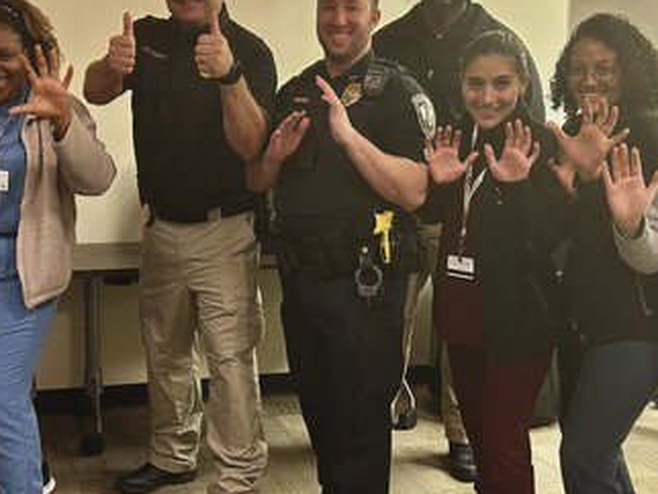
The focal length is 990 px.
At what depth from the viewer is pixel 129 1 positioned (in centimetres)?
406

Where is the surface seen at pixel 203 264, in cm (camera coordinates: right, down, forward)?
(-38, 5, 297)

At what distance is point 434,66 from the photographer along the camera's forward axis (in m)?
3.72

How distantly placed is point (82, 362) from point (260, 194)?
1.71 m

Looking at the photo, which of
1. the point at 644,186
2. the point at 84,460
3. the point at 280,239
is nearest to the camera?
the point at 644,186

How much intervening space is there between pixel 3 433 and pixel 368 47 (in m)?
1.42

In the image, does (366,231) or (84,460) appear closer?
(366,231)

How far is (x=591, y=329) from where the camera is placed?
92.8 inches

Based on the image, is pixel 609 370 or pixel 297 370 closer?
pixel 609 370

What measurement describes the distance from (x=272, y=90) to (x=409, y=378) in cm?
220

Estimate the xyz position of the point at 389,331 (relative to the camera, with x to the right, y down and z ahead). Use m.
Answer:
(0.16, 0.22, 2.63)

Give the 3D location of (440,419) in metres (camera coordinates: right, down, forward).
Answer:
(0.47, 0.73, 4.24)

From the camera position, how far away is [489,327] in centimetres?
245

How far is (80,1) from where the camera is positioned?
3993 mm

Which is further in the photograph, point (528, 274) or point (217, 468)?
point (217, 468)

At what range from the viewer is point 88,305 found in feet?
12.4

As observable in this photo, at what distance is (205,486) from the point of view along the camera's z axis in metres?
3.43

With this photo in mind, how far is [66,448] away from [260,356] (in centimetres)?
106

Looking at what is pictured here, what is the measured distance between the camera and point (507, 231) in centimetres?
244

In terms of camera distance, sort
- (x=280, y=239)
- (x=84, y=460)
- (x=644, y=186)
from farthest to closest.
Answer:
(x=84, y=460), (x=280, y=239), (x=644, y=186)

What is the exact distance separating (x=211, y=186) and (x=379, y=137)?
59cm

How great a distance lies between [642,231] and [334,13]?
3.09ft

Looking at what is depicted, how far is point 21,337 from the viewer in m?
2.56
